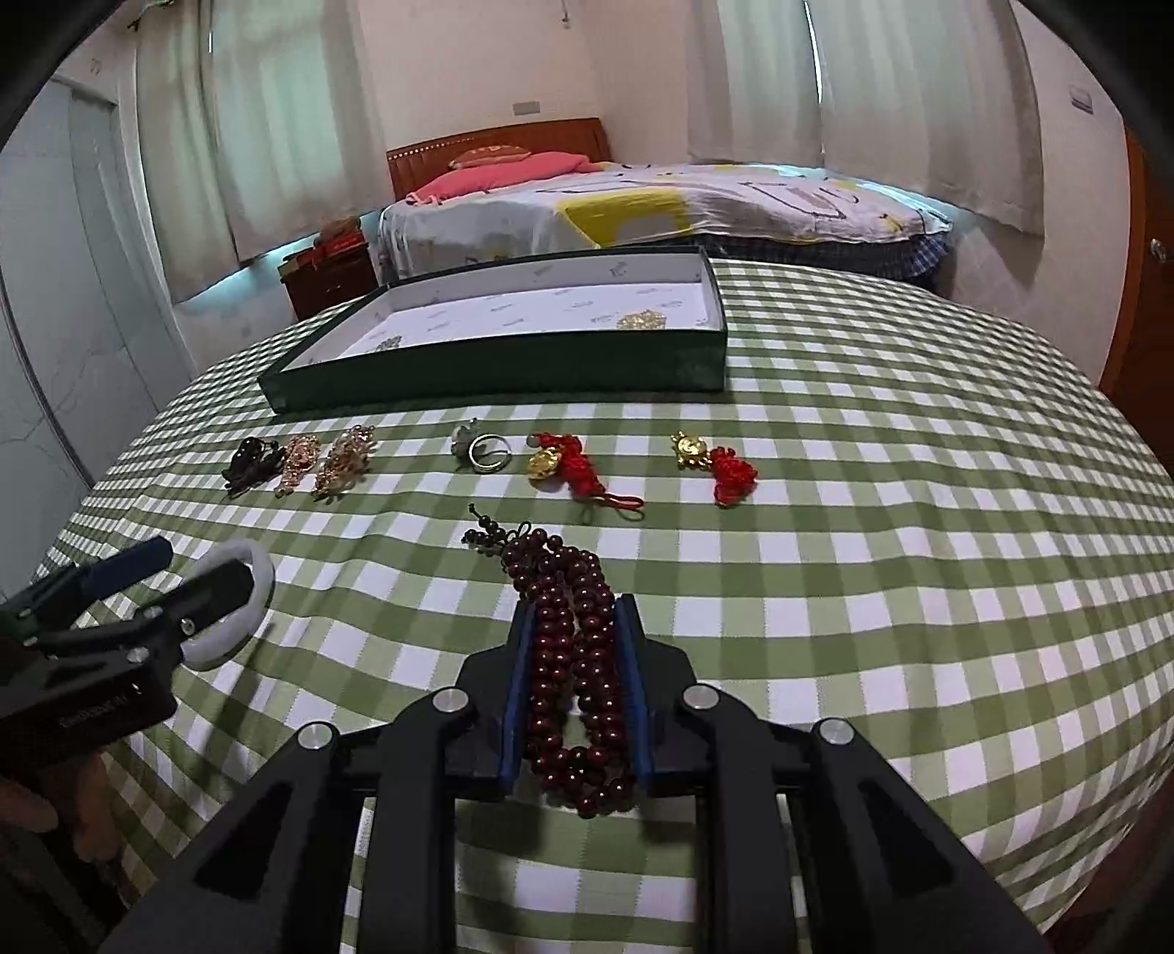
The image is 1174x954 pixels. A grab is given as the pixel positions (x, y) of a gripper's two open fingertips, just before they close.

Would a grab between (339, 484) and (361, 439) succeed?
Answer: No

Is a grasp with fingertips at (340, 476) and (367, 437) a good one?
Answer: No

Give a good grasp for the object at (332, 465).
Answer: [[318, 463], [383, 462]]

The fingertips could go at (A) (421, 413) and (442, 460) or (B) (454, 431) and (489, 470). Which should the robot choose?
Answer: B

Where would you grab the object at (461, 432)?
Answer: [[454, 425], [489, 478]]

